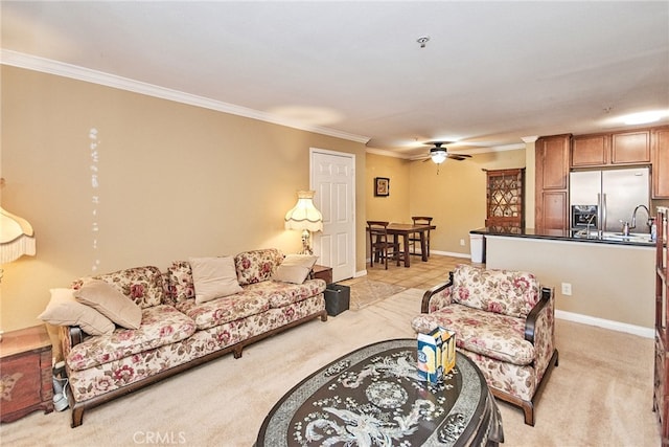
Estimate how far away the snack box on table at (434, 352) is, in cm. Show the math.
Endpoints: (436, 327), (436, 384)
True size ≈ 29.3 cm
Apparent size = 384 − 327 = 57 px
Focal length ≈ 330 px
Distance from the camera = focal length × true size / apparent size = 330 × 29.3 / 57 = 169.6 cm
